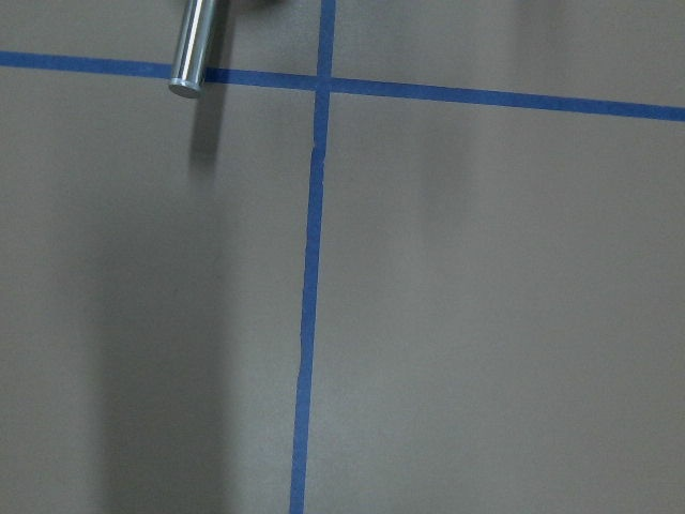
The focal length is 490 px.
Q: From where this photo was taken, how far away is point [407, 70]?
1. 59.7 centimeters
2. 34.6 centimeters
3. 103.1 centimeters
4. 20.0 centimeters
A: 2. 34.6 centimeters
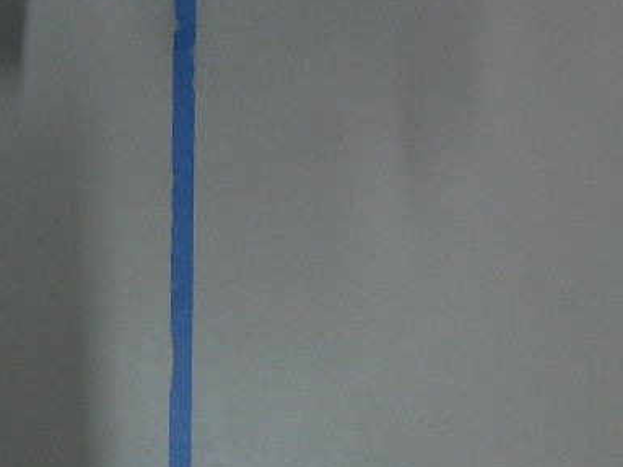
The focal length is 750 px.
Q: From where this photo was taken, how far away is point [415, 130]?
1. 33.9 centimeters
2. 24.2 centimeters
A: 1. 33.9 centimeters
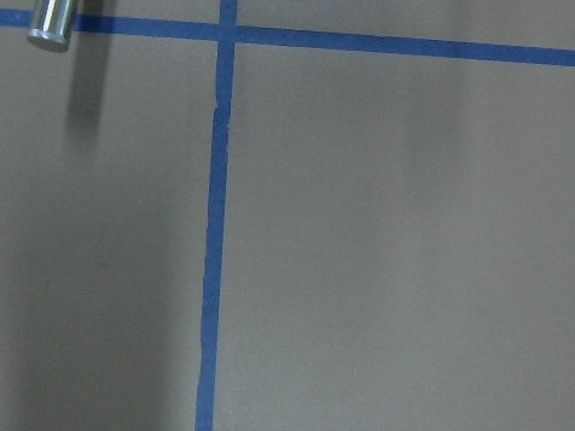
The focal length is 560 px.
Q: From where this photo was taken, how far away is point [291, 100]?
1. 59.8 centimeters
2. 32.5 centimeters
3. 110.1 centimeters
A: 2. 32.5 centimeters
